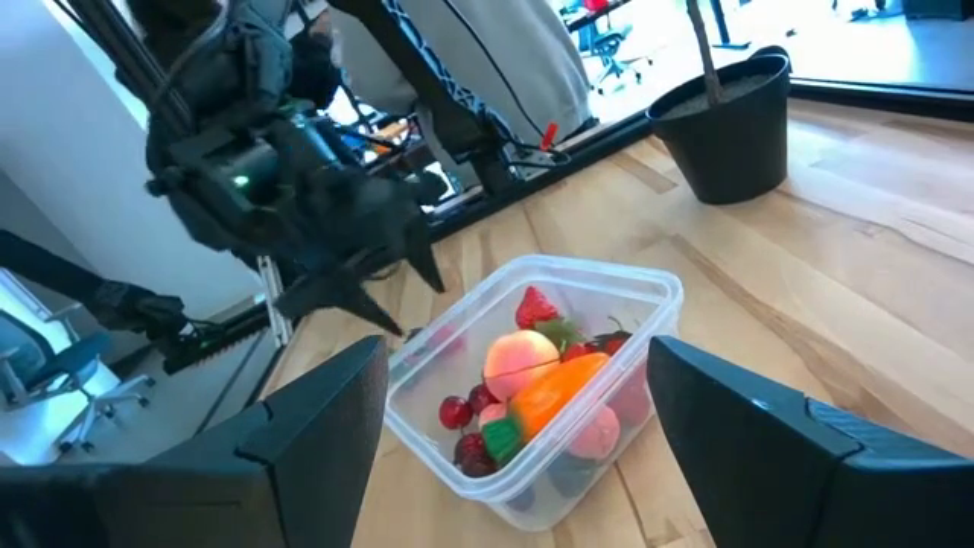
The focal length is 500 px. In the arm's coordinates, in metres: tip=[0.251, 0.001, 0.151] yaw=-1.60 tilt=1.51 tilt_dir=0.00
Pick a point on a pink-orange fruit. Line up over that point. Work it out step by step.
Pink-orange fruit: pixel (518, 358)
Spot straight below the gripper: below the image
Gap right in the image ≈ -0.044 m
Gap up in the image ≈ 0.175 m
Image right, in the arm's axes = (cos(yaw), sin(yaw)) = (cos(-1.60), sin(-1.60)) = (-0.029, -1.000)
Image up, in the arm's axes = (-sin(yaw), cos(yaw)) = (1.000, -0.029)
Move = gap right × image right + gap up × image up = -0.044 × (-0.029, -1.000) + 0.175 × (1.000, -0.029) = (0.176, 0.039) m
Goal = tip + move = (0.251, 0.001) + (0.176, 0.039) = (0.427, 0.040) m
Distance to move = √(0.176² + 0.039²) = 0.180 m
Lined up before the move (within 0.02 m)? 0.180 ≥ 0.02, so no
